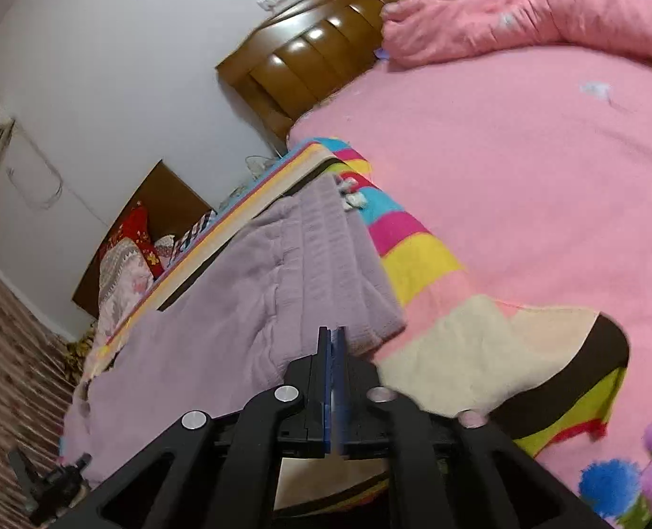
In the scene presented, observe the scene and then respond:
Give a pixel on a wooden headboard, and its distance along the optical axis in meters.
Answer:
(310, 55), 1.273 meters

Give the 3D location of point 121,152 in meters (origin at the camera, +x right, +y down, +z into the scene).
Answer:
(-1.302, -0.713, 1.427)

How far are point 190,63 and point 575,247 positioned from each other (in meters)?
1.88

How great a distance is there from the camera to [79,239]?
1.61 metres

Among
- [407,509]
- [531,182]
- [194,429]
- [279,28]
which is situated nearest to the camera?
[407,509]

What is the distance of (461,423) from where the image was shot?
65mm

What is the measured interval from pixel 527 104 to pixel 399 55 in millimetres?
804

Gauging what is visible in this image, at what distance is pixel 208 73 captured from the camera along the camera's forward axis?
1333 millimetres

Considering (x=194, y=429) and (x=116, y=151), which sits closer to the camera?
(x=194, y=429)

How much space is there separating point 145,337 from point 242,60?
1.54 m

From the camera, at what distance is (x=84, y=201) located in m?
1.49

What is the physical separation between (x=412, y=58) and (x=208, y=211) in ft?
4.71

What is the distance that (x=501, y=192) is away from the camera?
0.802 feet

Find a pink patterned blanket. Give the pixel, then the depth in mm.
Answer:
(541, 188), 213 mm

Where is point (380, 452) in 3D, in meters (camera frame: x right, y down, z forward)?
(0.014, 0.050, 0.065)

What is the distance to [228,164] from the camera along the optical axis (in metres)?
1.66

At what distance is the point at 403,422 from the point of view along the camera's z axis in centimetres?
6.6

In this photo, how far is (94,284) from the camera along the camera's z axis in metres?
1.76
